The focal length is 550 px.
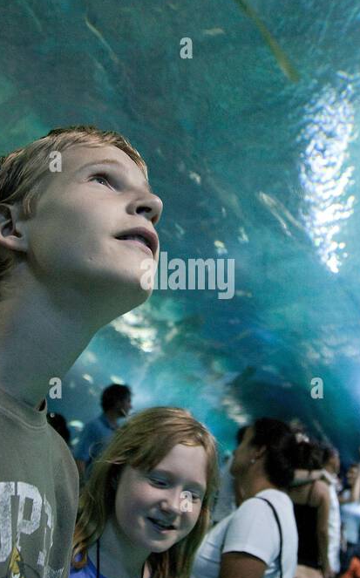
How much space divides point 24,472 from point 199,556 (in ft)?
6.53

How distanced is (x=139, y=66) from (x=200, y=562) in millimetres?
4587

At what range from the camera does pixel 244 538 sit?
2.55 m

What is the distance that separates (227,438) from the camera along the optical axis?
20556 mm

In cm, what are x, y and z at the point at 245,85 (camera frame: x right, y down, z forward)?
(61, -187, 521)

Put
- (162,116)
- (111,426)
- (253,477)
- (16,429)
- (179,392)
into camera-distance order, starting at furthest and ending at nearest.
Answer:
1. (179,392)
2. (162,116)
3. (111,426)
4. (253,477)
5. (16,429)

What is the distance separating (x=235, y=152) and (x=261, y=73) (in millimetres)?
1130

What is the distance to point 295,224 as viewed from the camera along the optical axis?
6.32 meters

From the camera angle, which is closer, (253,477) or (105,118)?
(253,477)

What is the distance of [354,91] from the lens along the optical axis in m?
4.60

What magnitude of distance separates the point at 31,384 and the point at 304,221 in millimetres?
5403

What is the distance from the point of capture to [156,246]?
129cm

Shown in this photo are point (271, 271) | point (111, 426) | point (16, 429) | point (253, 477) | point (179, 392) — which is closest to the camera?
point (16, 429)

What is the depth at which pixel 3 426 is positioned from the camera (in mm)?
1025

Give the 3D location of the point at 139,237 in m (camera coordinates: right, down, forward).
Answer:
(-0.09, -0.11, 1.20)

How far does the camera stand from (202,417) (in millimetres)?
18649

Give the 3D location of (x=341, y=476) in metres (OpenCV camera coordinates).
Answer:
(4.41, 5.15, 14.84)

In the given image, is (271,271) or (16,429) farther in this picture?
(271,271)

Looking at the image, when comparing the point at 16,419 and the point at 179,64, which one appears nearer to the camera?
the point at 16,419

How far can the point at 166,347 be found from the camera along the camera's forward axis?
42.8 feet

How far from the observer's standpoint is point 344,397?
9.52 m

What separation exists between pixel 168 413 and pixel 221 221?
5.54 m

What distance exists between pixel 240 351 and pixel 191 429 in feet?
31.4
